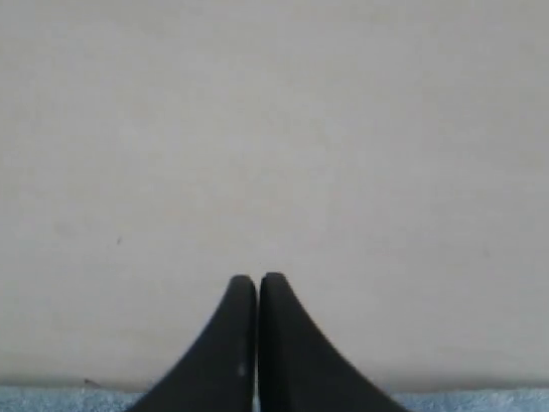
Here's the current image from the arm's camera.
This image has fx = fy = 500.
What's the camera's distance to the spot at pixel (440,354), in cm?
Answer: approx. 23.7 cm
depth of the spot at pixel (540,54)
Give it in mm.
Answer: approx. 265 mm
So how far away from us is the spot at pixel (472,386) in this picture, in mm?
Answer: approx. 235 mm
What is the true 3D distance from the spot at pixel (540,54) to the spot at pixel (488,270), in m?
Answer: approx. 0.118 m
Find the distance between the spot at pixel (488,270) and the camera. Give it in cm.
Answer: approx. 24.6 cm
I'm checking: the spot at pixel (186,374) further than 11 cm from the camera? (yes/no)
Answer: no
